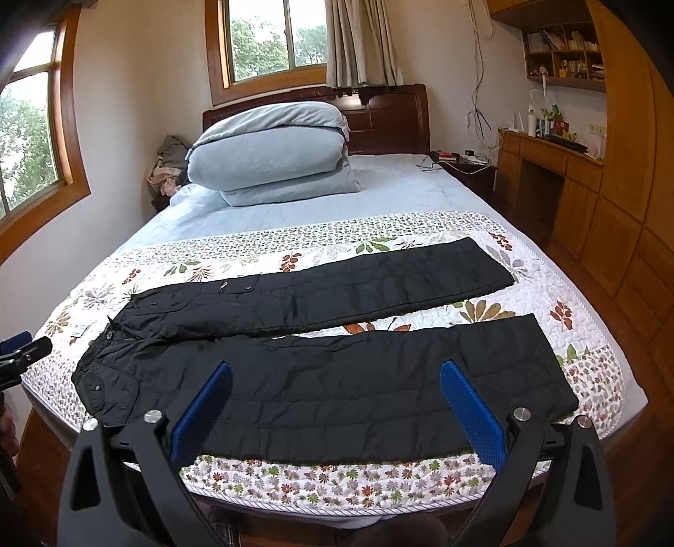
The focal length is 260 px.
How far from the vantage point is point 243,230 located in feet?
2.867

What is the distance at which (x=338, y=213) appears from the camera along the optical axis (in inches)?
34.98

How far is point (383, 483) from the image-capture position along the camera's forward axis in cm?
22.6

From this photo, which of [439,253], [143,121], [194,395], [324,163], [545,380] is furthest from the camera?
[143,121]

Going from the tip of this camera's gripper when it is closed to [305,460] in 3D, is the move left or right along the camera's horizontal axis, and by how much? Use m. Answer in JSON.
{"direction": "left", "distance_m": 0.040}

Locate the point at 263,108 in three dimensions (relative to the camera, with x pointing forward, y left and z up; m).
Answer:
(0.937, 0.333, 0.804)

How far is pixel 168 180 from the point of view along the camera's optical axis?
149.6 cm

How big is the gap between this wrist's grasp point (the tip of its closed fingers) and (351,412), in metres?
0.215

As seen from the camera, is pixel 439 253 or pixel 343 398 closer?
pixel 343 398

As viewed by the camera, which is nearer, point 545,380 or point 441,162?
point 545,380

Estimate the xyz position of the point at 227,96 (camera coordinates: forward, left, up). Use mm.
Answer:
(1479, 857, 1479)

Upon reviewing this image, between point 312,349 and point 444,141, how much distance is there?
78.00 inches

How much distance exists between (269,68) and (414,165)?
139.1 centimetres

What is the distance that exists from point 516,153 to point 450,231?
157.4cm

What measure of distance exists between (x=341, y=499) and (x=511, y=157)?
2.267 m

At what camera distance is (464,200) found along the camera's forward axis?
0.889 meters

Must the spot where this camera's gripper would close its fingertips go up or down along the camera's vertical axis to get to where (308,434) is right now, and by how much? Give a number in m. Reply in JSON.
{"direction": "down", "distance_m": 0.146}

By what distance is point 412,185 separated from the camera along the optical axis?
1.067 meters

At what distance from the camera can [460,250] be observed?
0.583 metres

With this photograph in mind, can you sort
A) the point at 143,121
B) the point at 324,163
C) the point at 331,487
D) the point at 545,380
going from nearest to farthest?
the point at 331,487 → the point at 545,380 → the point at 324,163 → the point at 143,121

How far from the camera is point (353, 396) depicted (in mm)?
325

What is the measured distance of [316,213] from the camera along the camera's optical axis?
914 millimetres

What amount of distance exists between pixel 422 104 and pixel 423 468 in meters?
2.052

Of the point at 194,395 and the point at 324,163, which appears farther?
the point at 324,163

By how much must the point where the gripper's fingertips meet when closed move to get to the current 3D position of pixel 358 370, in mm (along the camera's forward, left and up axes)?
(227, -28, -83)

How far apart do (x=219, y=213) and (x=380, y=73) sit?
1443 mm

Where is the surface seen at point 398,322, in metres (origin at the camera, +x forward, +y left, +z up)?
(0.436, -0.104, -0.061)
